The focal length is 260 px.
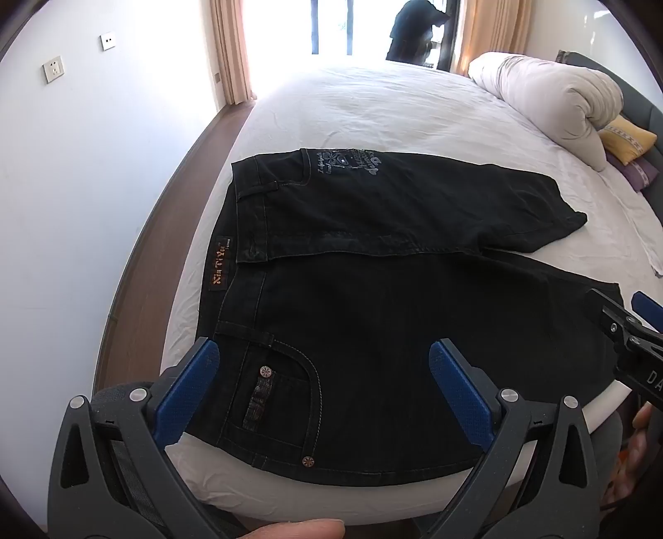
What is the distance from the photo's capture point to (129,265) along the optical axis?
1.172 metres

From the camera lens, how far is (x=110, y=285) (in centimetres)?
103.4

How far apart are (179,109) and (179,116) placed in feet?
0.200

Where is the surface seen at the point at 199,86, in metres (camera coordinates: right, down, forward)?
(-1.143, -1.640, 1.650)

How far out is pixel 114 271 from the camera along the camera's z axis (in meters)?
1.070

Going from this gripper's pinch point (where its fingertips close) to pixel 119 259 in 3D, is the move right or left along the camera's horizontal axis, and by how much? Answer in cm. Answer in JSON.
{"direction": "left", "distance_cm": 120.2}

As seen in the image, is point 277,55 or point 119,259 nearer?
point 119,259

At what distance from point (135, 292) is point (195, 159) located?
123.9 cm

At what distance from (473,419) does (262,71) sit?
129.49 inches

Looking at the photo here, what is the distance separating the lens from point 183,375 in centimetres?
7.5

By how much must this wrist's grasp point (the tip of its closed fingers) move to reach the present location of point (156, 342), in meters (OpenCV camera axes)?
(-0.810, 0.320, 0.847)

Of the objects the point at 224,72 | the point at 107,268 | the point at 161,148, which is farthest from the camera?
the point at 224,72

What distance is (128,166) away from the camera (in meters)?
1.073

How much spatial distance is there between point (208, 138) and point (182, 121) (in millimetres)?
396

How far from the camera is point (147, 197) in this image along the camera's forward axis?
4.432ft

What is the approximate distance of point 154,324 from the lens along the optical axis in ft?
3.350

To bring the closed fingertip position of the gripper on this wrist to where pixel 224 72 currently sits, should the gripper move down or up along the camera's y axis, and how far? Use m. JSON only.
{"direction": "up", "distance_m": 2.127}

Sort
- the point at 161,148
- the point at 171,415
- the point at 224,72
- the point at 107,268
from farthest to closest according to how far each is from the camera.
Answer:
1. the point at 224,72
2. the point at 161,148
3. the point at 107,268
4. the point at 171,415

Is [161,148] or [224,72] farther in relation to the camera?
[224,72]

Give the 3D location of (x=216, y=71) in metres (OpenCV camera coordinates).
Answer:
(-1.128, -2.033, 1.849)

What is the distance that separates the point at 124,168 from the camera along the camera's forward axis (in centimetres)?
103.6

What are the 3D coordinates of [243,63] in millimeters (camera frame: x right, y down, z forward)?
(-883, -2177, 1936)

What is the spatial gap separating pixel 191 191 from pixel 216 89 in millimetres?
1405

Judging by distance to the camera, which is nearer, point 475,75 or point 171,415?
point 171,415

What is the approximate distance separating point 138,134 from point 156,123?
22.2 cm

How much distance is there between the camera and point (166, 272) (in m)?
1.174

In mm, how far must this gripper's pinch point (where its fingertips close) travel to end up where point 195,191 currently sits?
1745
